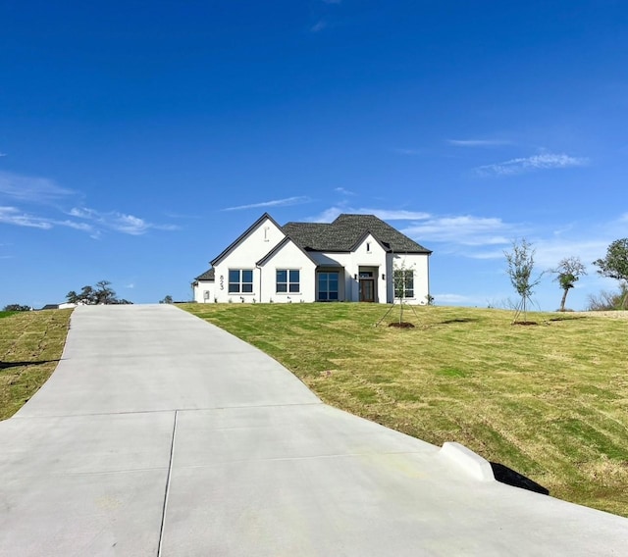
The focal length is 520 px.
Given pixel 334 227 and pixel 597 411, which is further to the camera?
pixel 334 227

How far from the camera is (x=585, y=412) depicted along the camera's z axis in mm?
8211

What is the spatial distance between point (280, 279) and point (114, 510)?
30.4 metres

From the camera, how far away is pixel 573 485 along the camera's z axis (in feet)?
19.8

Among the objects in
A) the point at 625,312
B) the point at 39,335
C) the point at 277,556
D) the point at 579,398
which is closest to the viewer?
the point at 277,556

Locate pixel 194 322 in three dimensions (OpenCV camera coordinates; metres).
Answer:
(-4.44, 1.63, 19.38)

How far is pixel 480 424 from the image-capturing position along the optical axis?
7543 mm

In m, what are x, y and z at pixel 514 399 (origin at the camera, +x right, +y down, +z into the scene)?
(3.35, 2.02, 8.68)

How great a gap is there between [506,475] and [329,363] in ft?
18.6

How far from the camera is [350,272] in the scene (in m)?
36.4

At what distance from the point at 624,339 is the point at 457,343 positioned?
5578 mm

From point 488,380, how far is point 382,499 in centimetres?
594

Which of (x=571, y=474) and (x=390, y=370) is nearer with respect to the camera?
(x=571, y=474)

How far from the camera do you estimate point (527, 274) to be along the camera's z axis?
20312 millimetres

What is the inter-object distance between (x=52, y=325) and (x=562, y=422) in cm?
1689

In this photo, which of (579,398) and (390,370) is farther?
(390,370)

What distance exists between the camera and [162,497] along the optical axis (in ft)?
15.4

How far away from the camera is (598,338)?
1619cm

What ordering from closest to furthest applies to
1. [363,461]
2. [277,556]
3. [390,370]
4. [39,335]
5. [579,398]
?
[277,556] < [363,461] < [579,398] < [390,370] < [39,335]

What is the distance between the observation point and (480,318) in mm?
22062

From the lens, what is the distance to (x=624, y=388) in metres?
9.64

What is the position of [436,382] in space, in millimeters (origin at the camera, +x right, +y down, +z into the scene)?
(2285, 1954, 9719)

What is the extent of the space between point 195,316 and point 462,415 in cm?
1552
